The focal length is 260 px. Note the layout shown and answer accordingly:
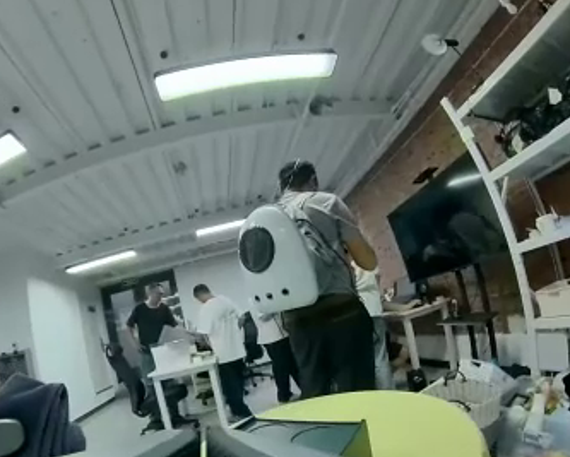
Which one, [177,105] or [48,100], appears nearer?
[48,100]

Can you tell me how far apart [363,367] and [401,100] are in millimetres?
2874

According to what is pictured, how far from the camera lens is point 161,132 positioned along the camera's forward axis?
2372 mm

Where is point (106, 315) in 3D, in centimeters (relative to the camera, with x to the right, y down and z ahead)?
(-355.6, 164.7, 417.9)

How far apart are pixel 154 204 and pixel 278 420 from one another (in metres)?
3.71

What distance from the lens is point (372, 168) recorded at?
387.8 centimetres

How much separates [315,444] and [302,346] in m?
0.85

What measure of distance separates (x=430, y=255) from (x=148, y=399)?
316.0 centimetres

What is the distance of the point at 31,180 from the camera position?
1.88m

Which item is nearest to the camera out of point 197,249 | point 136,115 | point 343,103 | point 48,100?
point 48,100

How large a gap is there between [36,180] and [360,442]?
312.8 centimetres

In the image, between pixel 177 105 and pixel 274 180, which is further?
pixel 274 180

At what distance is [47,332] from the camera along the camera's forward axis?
2.61 metres

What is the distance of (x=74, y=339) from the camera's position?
322.7cm

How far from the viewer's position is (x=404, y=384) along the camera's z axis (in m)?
2.44

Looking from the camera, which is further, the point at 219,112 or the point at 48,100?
the point at 219,112

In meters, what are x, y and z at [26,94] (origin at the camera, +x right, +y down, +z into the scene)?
(-1.808, -1.214, 1.354)

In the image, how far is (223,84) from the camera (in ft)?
5.95

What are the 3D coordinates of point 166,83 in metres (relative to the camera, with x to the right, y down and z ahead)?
(-0.703, -1.011, 1.589)

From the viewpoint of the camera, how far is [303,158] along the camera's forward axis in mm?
3937

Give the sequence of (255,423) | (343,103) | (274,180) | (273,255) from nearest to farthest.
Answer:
1. (255,423)
2. (273,255)
3. (343,103)
4. (274,180)

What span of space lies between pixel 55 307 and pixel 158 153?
3155 millimetres

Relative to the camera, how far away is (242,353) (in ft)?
7.98
